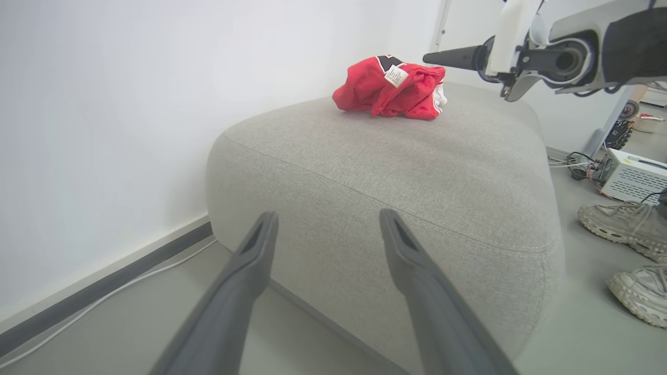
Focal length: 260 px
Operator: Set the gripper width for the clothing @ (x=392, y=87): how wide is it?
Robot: 9.7 centimeters
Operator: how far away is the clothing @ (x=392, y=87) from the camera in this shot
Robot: 41.2 centimeters
